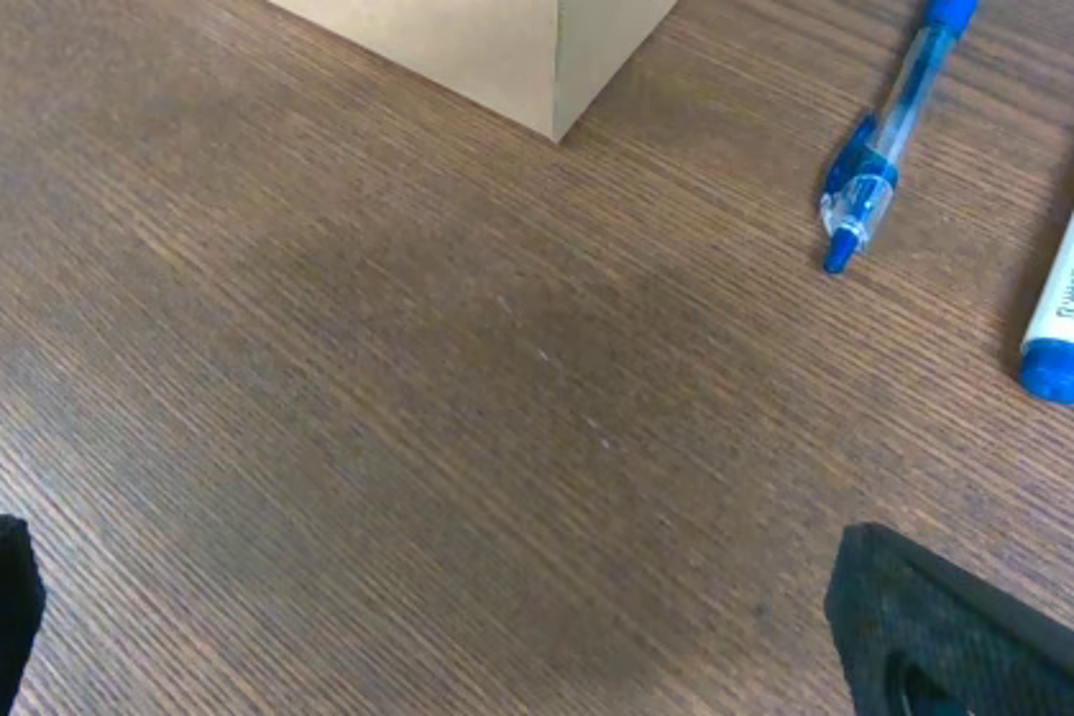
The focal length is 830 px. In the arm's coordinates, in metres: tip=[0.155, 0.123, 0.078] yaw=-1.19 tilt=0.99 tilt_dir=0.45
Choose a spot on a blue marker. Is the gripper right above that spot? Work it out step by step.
Blue marker: pixel (1072, 333)
Going straight down, the gripper lands at: (480, 652)
Offset right in the picture ≈ 0.131 m
Offset up in the picture ≈ 0.060 m
Picture right, in the arm's axes = (cos(yaw), sin(yaw)) = (cos(-1.19), sin(-1.19)) = (0.372, -0.928)
Picture up, in the arm's axes = (-sin(yaw), cos(yaw)) = (0.928, 0.372)
Move = offset right × picture right + offset up × picture up = 0.131 × (0.372, -0.928) + 0.060 × (0.928, 0.372) = (0.104, -0.099) m
New position = tip + move = (0.155, 0.123) + (0.104, -0.099) = (0.259, 0.024) m
Length of the move = √(0.104² + (-0.099)²) = 0.144 m
Lined up (within 0.02 m)? 0.144 ≥ 0.02, so no
